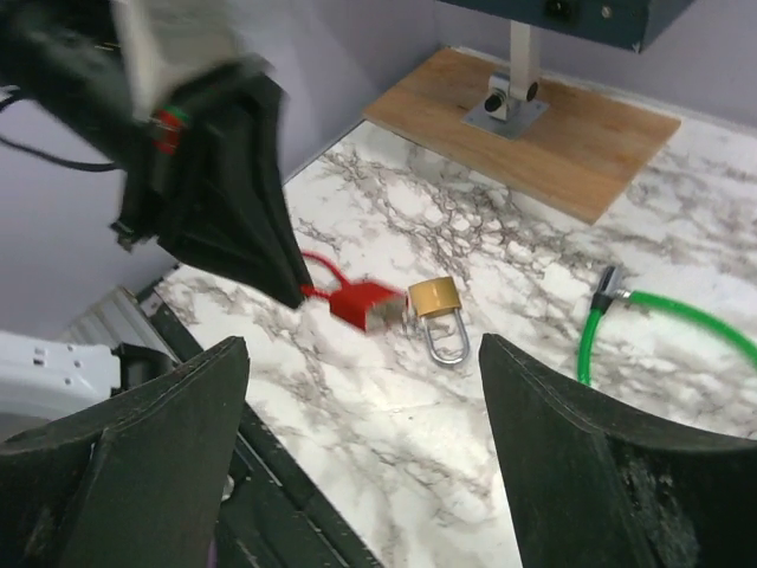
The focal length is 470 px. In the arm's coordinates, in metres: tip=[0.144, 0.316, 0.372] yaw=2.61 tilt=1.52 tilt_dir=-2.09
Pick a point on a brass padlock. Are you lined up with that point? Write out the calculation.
Brass padlock: at (434, 298)
Spot straight below the gripper: (467, 534)
Error right in the image ≈ -0.005 m
Error up in the image ≈ 0.252 m
Image right, in the arm's axes = (cos(yaw), sin(yaw)) = (cos(2.61), sin(2.61)) = (-0.862, 0.507)
Image up, in the arm's axes = (-sin(yaw), cos(yaw)) = (-0.507, -0.862)
Move = error right · image right + error up · image up = -0.005 · (-0.862, 0.507) + 0.252 · (-0.507, -0.862) = (-0.123, -0.220) m
Target = tip + move = (0.144, 0.316) + (-0.123, -0.220) = (0.021, 0.096) m
Distance to move = √((-0.123)² + (-0.220)²) = 0.252 m
Lined up (within 0.02 m)? 0.252 ≥ 0.02, so no
